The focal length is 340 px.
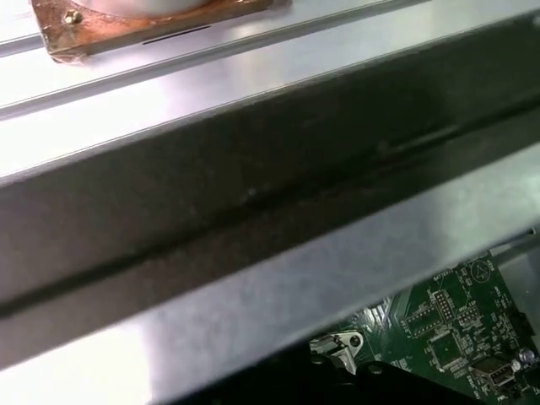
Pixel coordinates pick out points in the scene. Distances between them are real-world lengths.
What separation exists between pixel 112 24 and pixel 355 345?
9.01 inches

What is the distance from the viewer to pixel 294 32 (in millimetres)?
223

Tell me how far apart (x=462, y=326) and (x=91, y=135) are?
23.5 centimetres

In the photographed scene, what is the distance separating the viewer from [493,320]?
0.185m

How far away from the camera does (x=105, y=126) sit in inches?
7.65

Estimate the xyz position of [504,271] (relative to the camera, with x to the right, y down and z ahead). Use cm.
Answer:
(14.8, 4.1, 20.7)

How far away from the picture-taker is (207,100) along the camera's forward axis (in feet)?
0.675

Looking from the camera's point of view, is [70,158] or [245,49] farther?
[245,49]

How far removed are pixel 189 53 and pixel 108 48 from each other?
0.048 metres

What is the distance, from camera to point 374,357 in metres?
0.172

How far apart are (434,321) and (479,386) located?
4.1 centimetres

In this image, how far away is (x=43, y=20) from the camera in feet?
0.632

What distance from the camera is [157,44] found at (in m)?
0.208

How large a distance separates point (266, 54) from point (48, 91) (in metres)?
0.133

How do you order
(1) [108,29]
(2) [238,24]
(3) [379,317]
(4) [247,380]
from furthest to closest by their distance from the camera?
1. (2) [238,24]
2. (1) [108,29]
3. (3) [379,317]
4. (4) [247,380]

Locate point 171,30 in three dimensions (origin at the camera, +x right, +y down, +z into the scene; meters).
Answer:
(-0.061, -0.110, 0.208)

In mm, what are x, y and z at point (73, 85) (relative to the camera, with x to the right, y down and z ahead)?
(-115, -71, 196)

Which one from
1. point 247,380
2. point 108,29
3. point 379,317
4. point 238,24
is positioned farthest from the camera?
point 238,24

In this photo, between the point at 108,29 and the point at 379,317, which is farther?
the point at 108,29

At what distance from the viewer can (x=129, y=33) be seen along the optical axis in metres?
0.199

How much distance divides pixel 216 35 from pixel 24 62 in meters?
0.115

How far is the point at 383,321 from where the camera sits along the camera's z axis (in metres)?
0.176

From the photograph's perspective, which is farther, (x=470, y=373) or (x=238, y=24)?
(x=238, y=24)
